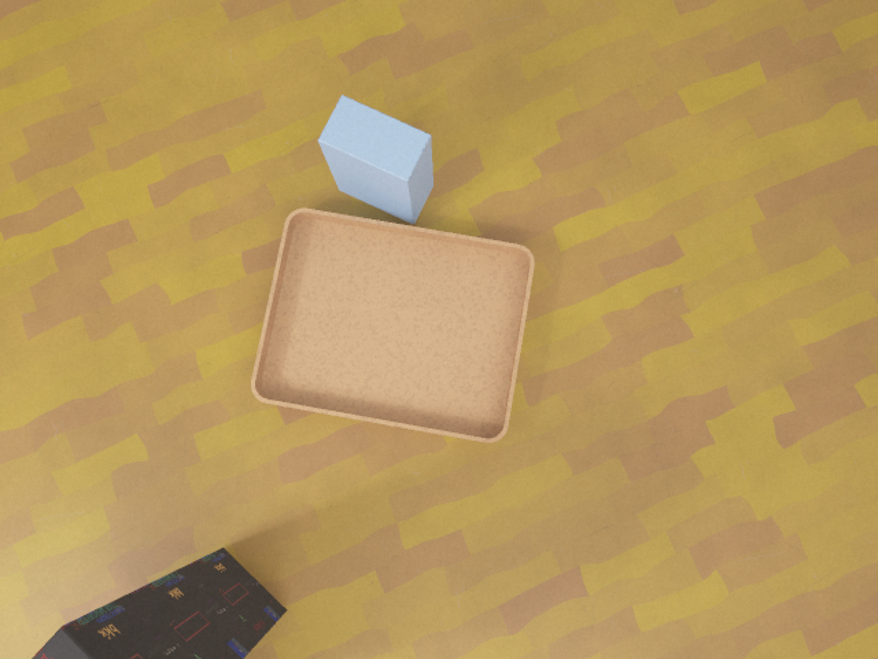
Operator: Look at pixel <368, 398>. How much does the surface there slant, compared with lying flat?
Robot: 0°
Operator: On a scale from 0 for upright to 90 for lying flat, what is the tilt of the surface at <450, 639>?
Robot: 90°
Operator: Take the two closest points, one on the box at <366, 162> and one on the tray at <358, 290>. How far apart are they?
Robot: 0.7 centimetres
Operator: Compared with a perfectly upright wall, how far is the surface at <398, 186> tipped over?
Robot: 0°
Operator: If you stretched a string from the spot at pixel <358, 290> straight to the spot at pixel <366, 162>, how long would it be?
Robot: 12.0 centimetres
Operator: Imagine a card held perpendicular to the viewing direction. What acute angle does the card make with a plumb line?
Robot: 82°
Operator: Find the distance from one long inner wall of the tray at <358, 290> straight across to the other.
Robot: 14.5 centimetres
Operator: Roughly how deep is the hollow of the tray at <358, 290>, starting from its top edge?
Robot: 1.8 centimetres
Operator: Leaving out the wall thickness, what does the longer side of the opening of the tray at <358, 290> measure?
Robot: 18.7 centimetres
